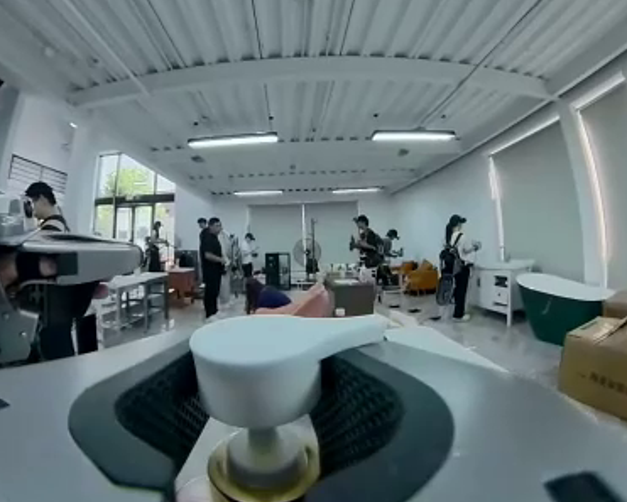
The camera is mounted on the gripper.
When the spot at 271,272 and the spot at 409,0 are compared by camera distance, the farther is the spot at 271,272.
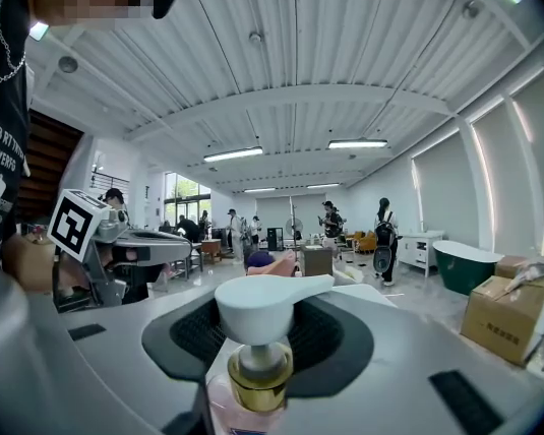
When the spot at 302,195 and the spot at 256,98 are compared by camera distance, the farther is the spot at 302,195.
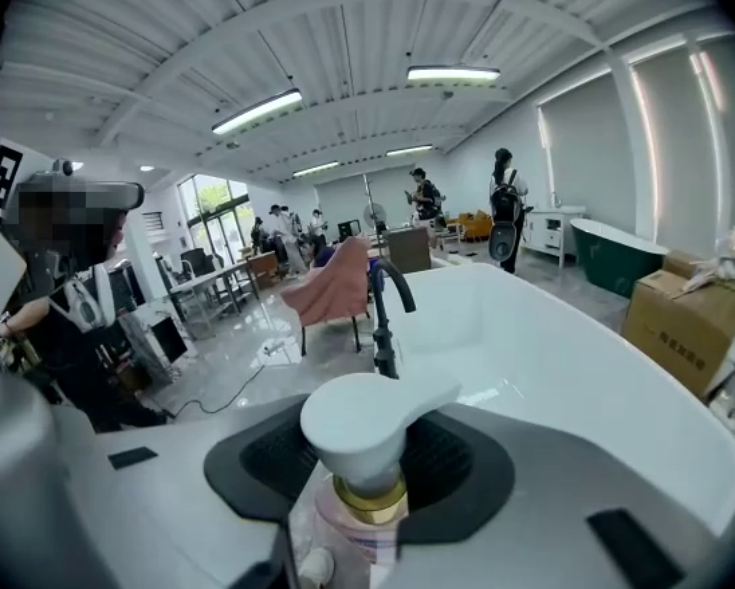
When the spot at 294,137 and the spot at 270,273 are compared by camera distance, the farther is the spot at 270,273.
